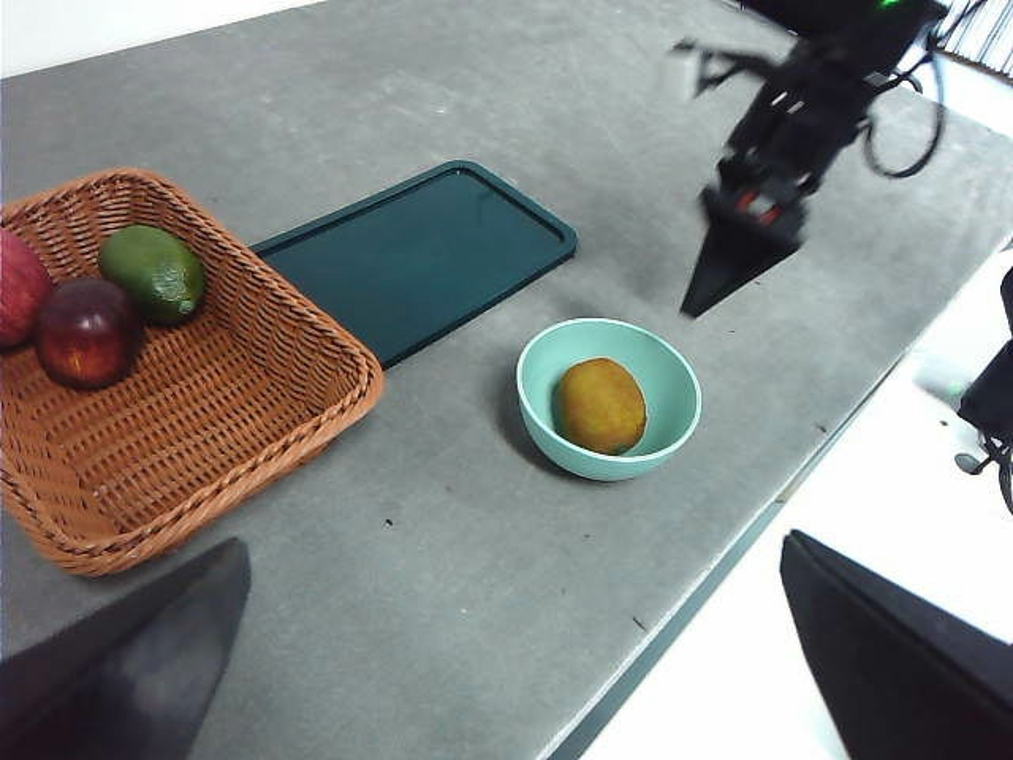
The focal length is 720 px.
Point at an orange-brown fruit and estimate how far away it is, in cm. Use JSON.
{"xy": [602, 404], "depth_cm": 46.6}
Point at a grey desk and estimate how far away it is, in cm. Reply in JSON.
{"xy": [477, 600], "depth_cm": 41.1}
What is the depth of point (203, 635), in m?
0.107
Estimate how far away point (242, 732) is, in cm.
35.2
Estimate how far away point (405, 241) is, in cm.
61.1
